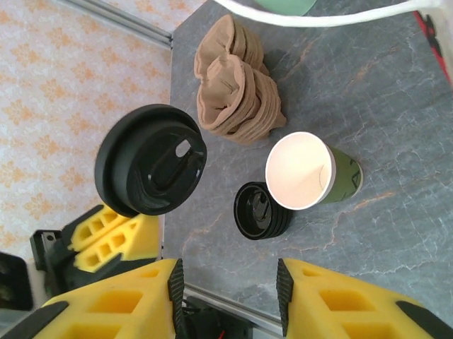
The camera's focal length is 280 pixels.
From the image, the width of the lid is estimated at 7.6 centimetres.
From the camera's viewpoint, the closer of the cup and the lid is the lid.
